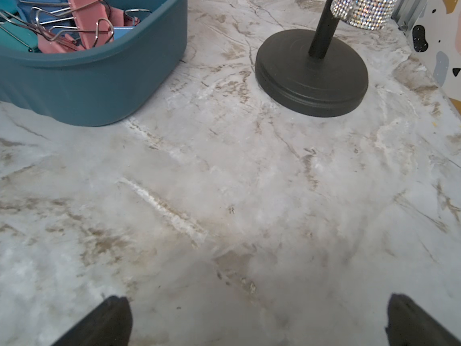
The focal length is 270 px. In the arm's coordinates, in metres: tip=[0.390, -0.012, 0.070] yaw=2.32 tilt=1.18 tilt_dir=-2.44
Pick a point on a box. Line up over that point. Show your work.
Box: pixel (66, 82)
Where the gripper would land: (247, 337)
Error right in the image ≈ -0.116 m
Error up in the image ≈ 0.110 m
Image right, in the arm's axes = (cos(yaw), sin(yaw)) = (cos(2.32), sin(2.32)) = (-0.681, 0.732)
Image up, in the arm's axes = (-sin(yaw), cos(yaw)) = (-0.732, -0.681)
Move = error right × image right + error up × image up = -0.116 × (-0.681, 0.732) + 0.110 × (-0.732, -0.681) = (-0.002, -0.160) m
Goal = tip + move = (0.390, -0.012) + (-0.002, -0.160) = (0.388, -0.172) m
Distance to move = √((-0.002)² + (-0.160)²) = 0.160 m
Lined up before moving (within 0.02 m)? 0.160 ≥ 0.02, so no
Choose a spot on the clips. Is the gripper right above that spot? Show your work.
Clips: pixel (46, 10)
Where the gripper would land: (247, 337)
Error right in the image ≈ -0.182 m
Error up in the image ≈ 0.210 m
Image right, in the arm's axes = (cos(yaw), sin(yaw)) = (cos(2.32), sin(2.32)) = (-0.681, 0.732)
Image up, in the arm's axes = (-sin(yaw), cos(yaw)) = (-0.732, -0.681)
Move = error right × image right + error up × image up = -0.182 × (-0.681, 0.732) + 0.210 × (-0.732, -0.681) = (-0.030, -0.276) m
Goal = tip + move = (0.390, -0.012) + (-0.030, -0.276) = (0.360, -0.288) m
Distance to move = √((-0.030)² + (-0.276)²) = 0.278 m
Lined up (within 0.02 m)? 0.278 ≥ 0.02, so no
